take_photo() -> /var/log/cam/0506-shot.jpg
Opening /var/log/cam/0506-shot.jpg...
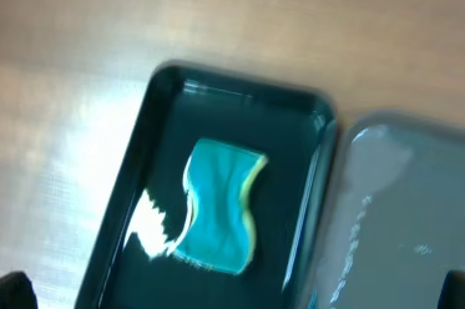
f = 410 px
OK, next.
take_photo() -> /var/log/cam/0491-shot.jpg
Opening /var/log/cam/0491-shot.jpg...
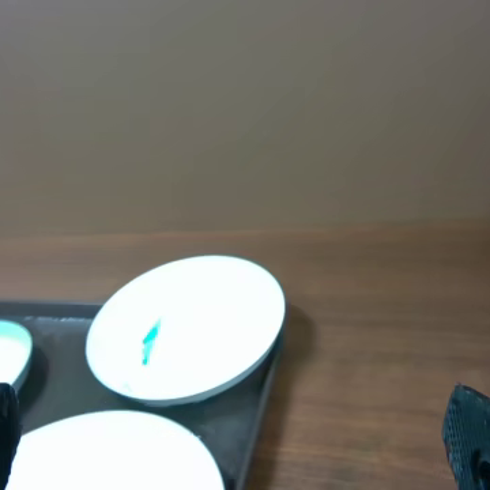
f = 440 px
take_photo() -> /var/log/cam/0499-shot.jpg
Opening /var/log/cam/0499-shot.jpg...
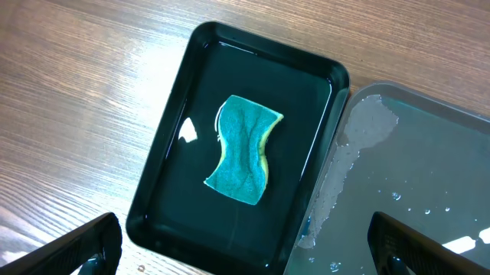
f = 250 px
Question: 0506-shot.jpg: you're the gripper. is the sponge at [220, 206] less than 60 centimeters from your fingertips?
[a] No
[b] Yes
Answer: b

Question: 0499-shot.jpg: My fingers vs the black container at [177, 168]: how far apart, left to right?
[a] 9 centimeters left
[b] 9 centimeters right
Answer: a

